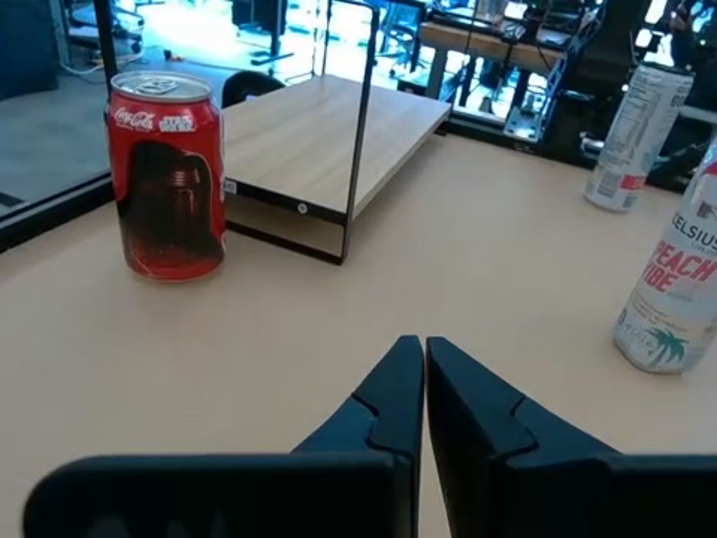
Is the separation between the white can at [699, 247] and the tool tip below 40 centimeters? Yes
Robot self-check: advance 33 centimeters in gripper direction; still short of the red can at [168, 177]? No
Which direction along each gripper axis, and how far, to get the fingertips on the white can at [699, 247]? 16.8 centimeters right, 2.1 centimeters down and 16.0 centimeters forward
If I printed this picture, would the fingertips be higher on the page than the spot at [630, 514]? Yes
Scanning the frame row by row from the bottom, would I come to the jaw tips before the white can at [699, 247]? Yes
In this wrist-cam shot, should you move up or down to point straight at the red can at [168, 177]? up
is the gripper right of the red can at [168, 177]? Yes
